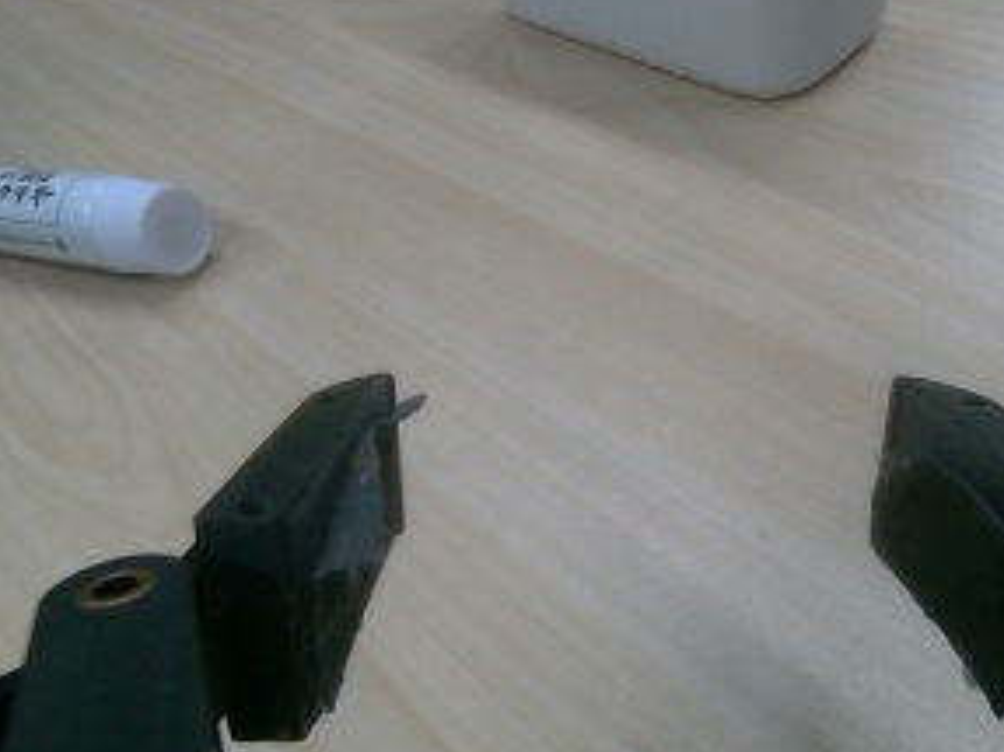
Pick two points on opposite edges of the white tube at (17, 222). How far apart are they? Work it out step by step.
Actual span ≈ 2.6 cm
Endpoints: (14, 254), (22, 170)
Span in the image = √((22 − 14)² + (254 − 170)²) = 84 px
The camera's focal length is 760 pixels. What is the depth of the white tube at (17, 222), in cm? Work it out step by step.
Depth = focal length × actual span ÷ span in the image = 760 × 2.6 ÷ 84 = 23.5 cm
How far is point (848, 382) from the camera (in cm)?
17.6
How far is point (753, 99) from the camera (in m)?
0.25
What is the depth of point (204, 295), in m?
0.23
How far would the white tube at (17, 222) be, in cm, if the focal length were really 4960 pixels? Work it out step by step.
Depth = focal length × actual span ÷ span in the image = 4960 × 2.6 ÷ 84 = 153.5 cm
